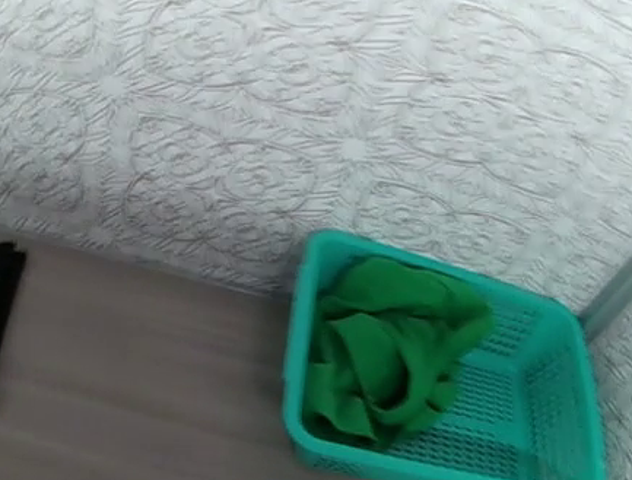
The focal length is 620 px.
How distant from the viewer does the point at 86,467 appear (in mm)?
512

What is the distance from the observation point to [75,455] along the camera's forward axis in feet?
1.693

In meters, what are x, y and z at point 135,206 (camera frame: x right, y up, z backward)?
(-0.200, 0.040, -0.667)

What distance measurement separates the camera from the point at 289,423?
1.627 ft

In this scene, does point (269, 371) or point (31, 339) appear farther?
point (269, 371)

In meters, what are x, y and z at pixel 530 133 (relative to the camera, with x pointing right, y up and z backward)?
(0.207, 0.107, -0.564)

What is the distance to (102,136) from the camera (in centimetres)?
60.6

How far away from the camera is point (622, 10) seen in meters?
0.464

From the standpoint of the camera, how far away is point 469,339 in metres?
0.661

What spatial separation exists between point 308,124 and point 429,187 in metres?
0.139

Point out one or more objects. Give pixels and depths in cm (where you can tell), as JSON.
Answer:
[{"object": "teal mesh basket", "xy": [567, 457]}, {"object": "green garment", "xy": [386, 346], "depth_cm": 62.0}]

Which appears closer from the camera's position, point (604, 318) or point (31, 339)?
point (31, 339)

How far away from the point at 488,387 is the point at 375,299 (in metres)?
0.204

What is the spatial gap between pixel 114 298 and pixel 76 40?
28.5cm

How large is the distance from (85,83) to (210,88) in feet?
0.421

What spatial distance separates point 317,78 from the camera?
1.810ft

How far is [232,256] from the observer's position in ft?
2.319

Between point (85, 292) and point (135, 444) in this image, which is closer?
point (135, 444)
